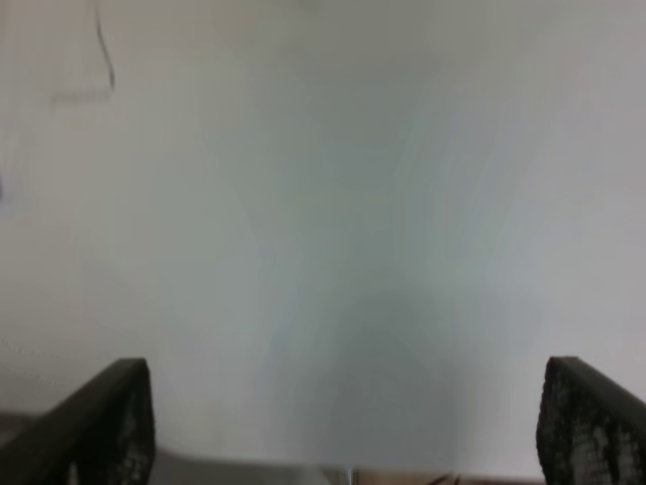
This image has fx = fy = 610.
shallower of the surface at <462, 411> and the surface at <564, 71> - The surface at <564, 71>
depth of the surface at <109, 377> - 10.7 centimeters
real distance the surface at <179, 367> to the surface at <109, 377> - 24.0 centimeters
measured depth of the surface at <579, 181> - 29.3 centimeters
